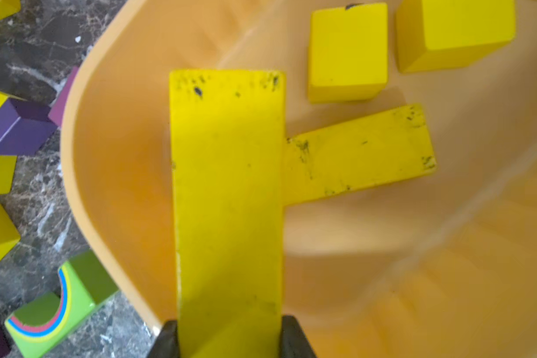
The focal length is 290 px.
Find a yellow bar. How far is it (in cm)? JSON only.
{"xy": [227, 106], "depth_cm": 7.3}
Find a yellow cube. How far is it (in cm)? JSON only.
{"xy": [454, 17], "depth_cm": 11.1}
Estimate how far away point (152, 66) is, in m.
0.130
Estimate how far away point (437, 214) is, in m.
0.138
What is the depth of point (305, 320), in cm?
15.1
